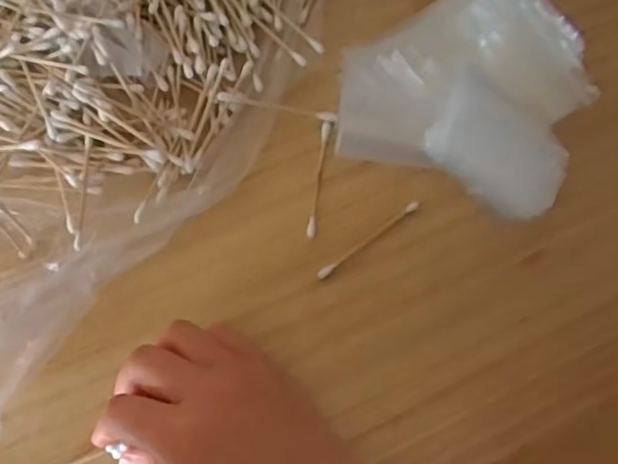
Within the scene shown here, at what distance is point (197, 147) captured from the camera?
0.355m

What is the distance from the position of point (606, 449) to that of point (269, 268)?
0.202 meters

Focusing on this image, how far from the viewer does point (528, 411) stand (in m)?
0.328

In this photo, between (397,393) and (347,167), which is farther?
(347,167)

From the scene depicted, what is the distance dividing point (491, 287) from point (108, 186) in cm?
22.8

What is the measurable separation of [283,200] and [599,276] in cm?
18.5

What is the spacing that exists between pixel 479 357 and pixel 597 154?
145 millimetres

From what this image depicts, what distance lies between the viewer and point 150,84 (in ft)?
1.199

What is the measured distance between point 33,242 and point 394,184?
209 mm

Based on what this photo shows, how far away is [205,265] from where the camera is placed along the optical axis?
34.6cm

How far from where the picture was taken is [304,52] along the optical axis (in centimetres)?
37.9

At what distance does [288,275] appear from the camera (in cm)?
34.6

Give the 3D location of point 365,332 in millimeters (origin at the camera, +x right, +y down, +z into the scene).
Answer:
(31, 55, 337)

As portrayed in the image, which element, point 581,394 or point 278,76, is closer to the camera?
point 581,394

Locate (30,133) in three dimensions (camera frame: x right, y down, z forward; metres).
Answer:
(-0.160, -0.056, 0.353)

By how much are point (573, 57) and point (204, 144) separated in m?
0.223

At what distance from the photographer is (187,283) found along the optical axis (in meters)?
0.343

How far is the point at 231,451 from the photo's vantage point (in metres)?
0.251

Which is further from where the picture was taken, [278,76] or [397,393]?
[278,76]

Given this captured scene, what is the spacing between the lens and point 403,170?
1.186ft

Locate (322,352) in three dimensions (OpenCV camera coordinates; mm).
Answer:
(7, 65, 333)
